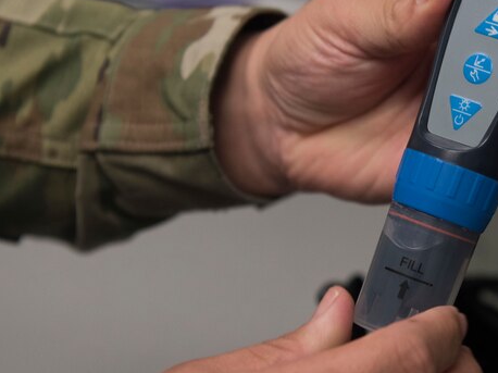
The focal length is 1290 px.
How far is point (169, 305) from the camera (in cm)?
59.4
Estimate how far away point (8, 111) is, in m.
0.57
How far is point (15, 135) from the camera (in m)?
0.57
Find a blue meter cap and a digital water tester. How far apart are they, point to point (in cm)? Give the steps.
Blue meter cap: pixel (447, 190), depth ≈ 44.6 cm
Digital water tester: pixel (495, 63), depth ≈ 45.4 cm
Gap in the image plane ≈ 4.8 cm
Depth gap = 45.4 − 44.6 = 0.8 cm
Straight-line distance = √(gap in the image plane² + depth gap²) = √(4.8² + 0.8²) = 4.9 cm
